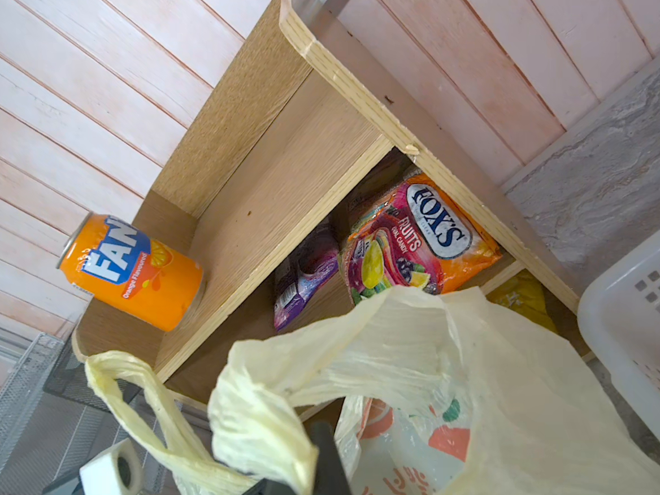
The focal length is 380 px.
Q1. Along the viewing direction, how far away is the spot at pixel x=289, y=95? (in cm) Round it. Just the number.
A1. 45

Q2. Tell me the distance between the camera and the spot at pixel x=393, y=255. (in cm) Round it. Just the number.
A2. 36

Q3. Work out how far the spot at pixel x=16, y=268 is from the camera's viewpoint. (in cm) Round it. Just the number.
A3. 64

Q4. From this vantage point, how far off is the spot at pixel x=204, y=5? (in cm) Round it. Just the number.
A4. 44

